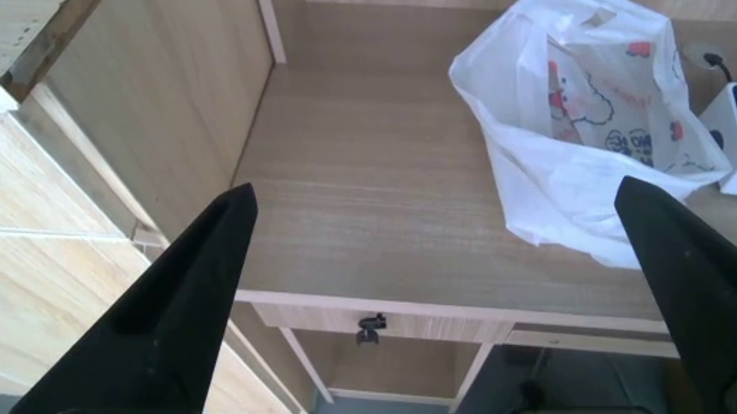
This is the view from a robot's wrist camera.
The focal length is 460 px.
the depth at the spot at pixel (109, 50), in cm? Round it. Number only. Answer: 30
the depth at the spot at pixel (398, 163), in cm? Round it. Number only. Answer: 52
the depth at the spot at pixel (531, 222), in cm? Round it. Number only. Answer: 42
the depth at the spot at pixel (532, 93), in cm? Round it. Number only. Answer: 54
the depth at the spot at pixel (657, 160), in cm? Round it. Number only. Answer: 49
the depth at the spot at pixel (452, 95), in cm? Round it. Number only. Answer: 58
